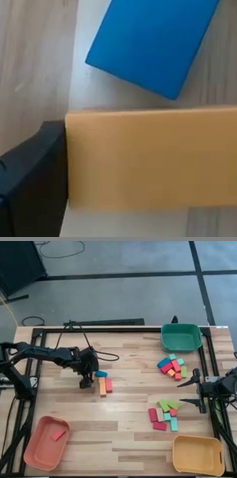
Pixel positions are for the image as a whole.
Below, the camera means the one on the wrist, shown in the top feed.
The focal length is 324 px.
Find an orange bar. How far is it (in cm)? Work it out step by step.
Pixel: (167, 156)
Edges: (167, 109), (170, 210)
Apparent size = sqrt((170 - 167)^2 + (210 - 109)^2) = 101 px
True size: about 2.9 cm
Distance from the camera = focal length * true size / apparent size = 324 * 2.9 / 101 = 9.3 cm
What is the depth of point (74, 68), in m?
0.11
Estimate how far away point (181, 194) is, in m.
0.09
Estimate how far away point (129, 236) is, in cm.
11.2
